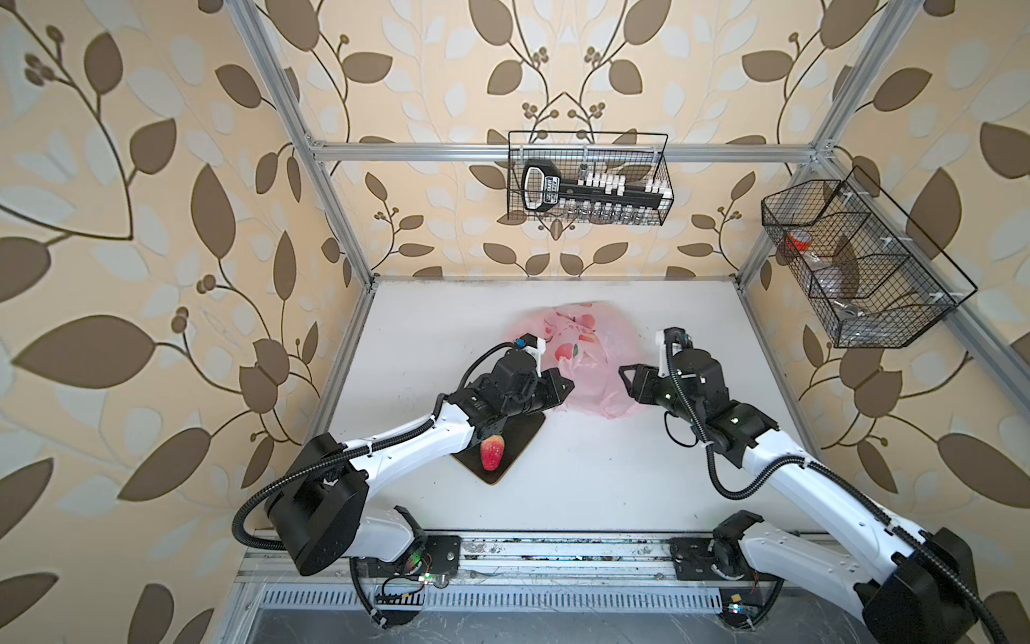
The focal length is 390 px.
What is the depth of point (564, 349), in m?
0.94
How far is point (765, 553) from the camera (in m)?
0.59
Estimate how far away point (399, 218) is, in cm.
110.7
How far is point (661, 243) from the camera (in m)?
1.17
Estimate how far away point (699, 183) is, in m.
1.01
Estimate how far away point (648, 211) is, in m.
0.88
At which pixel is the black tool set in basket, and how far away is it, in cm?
(544, 188), 86.0 cm
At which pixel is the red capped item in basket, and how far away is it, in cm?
(801, 238), 89.2 cm
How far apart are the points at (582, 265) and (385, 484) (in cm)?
90.6
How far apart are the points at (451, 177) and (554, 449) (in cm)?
71.4
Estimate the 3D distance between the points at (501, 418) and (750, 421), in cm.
36.6
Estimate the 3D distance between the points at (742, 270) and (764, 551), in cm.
86.4
